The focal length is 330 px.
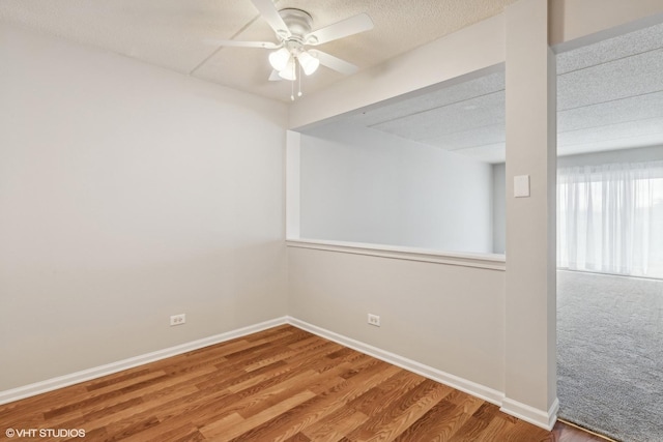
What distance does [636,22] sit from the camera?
1596 mm

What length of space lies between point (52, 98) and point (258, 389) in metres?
2.50

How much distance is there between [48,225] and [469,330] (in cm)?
302

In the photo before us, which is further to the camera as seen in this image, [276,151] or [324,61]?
[276,151]

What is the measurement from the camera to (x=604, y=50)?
2.44 m

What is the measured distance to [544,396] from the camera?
1868 mm

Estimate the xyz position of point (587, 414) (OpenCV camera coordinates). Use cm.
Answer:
(154, 116, 196)

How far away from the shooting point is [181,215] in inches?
114

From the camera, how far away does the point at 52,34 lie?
7.40ft

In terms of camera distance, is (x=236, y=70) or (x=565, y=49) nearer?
(x=565, y=49)

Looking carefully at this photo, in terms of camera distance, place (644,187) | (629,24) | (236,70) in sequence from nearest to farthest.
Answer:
(629,24) → (236,70) → (644,187)

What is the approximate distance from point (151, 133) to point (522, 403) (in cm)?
331

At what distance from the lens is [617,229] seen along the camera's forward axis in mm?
6391

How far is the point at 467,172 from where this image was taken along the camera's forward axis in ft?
23.2

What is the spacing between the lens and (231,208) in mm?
3215

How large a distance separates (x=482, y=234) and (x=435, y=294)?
5904 millimetres

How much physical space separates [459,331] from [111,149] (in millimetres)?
2941

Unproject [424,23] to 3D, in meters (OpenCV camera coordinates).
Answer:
(0.61, -1.29, 2.13)

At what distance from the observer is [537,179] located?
1863 millimetres

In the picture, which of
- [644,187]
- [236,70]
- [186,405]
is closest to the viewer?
[186,405]

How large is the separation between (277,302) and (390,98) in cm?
238

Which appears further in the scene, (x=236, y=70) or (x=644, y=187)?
(x=644, y=187)

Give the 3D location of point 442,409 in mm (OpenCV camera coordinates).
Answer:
(701, 1188, 2055)
